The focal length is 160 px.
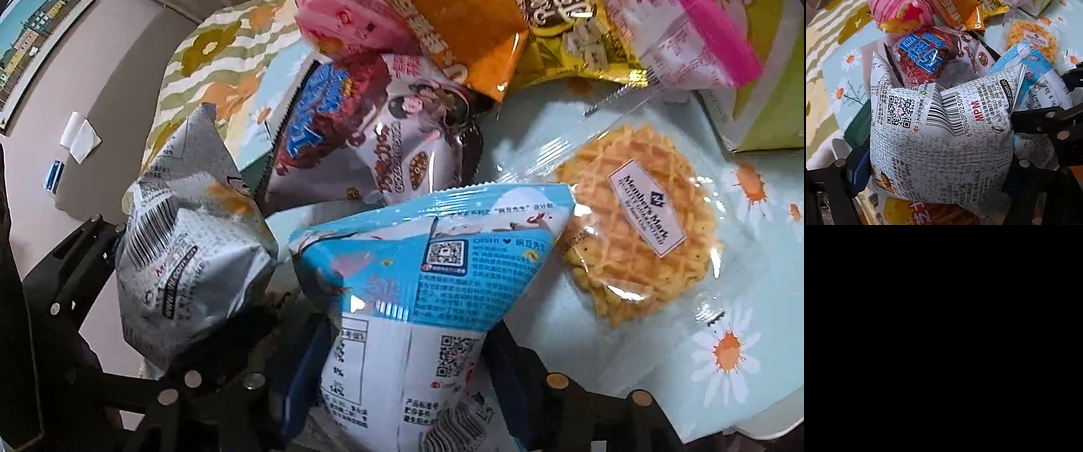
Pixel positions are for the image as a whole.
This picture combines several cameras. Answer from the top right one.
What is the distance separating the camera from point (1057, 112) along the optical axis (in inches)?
3.18

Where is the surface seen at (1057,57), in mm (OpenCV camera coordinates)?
(183, -79, 191)

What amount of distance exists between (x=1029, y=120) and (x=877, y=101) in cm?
10.2

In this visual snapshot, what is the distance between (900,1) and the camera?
14.1cm

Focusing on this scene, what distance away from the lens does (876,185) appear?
0.286 feet

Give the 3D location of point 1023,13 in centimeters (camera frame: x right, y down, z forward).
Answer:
(16.1, -18.6, 23.2)

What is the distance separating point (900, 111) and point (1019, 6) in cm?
31.3

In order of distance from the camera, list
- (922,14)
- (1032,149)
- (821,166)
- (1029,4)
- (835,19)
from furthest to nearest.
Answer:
(835,19)
(821,166)
(1029,4)
(922,14)
(1032,149)

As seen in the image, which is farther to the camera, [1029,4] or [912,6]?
[1029,4]

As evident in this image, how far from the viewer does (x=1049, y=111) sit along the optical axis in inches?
3.41

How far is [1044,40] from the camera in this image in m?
0.179

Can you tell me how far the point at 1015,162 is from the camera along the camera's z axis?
8.2 centimetres

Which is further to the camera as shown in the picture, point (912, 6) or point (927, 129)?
point (912, 6)

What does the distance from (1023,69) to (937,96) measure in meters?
0.061

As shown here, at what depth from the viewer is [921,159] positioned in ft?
0.239

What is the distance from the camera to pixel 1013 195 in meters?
0.071

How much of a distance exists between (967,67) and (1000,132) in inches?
4.12
